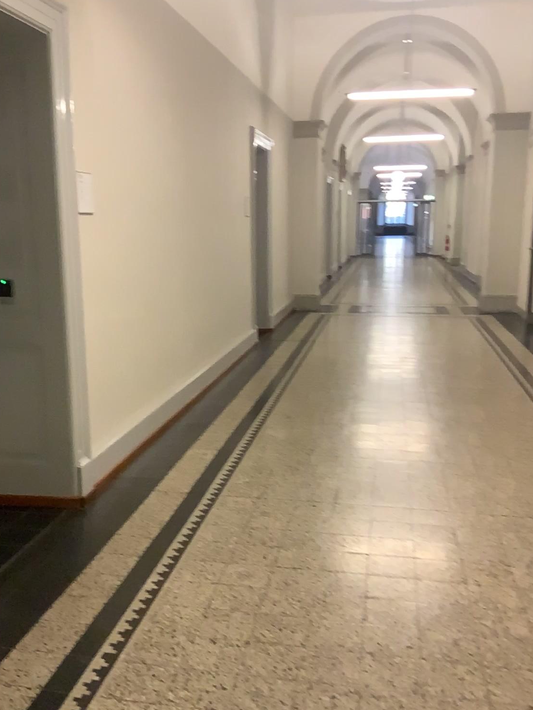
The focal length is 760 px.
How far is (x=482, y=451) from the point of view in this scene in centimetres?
488

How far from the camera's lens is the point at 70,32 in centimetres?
378

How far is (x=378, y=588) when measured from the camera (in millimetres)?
3118

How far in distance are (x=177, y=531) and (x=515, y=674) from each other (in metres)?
1.69

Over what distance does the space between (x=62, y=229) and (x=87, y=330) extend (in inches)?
24.6

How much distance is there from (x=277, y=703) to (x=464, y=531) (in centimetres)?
164

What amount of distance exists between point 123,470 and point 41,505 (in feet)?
2.31

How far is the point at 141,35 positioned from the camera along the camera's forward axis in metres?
4.87

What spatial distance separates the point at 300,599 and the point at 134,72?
3.37 meters

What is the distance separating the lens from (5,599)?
2.97 metres

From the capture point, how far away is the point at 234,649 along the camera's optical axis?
2662mm

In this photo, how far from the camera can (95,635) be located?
273cm

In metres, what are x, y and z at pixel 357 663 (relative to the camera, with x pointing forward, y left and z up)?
(2.58, -0.31, -1.04)

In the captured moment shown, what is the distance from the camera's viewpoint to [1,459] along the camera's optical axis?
4007 mm

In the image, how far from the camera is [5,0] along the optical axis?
307 cm

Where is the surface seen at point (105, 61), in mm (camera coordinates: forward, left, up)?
(4298, 910, 1665)

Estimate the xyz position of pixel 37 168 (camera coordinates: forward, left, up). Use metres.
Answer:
(3.69, 1.12, 0.91)
